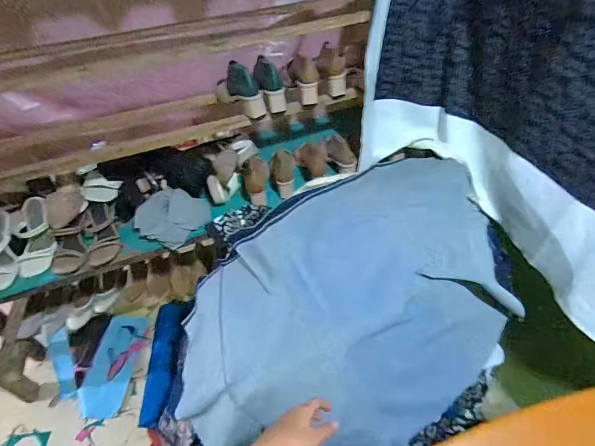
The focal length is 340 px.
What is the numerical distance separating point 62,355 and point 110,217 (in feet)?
2.31

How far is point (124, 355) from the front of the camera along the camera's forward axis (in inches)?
55.98

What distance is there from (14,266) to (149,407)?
2.176ft

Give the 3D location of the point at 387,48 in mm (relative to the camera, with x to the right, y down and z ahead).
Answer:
(267, -512, 1000)

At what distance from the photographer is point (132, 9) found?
101.0 centimetres

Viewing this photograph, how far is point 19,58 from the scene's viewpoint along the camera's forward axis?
0.93m

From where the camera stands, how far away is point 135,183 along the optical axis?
1.07m

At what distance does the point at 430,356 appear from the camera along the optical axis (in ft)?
2.30

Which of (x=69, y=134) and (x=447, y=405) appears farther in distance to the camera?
(x=69, y=134)

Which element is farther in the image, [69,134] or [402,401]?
[69,134]

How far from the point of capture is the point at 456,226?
752 mm

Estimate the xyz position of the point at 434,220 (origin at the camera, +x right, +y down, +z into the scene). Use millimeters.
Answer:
(306, -4, 753)

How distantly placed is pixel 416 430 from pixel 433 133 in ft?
2.71

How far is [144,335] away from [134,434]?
1.187 feet

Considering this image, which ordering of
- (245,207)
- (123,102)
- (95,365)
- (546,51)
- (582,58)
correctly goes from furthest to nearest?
(95,365)
(123,102)
(245,207)
(546,51)
(582,58)

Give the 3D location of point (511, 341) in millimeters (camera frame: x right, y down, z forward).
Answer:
(713, 397, 1126)

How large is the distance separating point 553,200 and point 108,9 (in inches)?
50.21

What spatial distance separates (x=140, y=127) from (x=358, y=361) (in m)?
1.05

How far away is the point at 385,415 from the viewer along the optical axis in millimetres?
662

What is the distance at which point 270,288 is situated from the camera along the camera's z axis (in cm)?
75.8

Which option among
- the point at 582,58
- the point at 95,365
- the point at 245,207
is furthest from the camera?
the point at 95,365

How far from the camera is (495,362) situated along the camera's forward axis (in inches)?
30.15
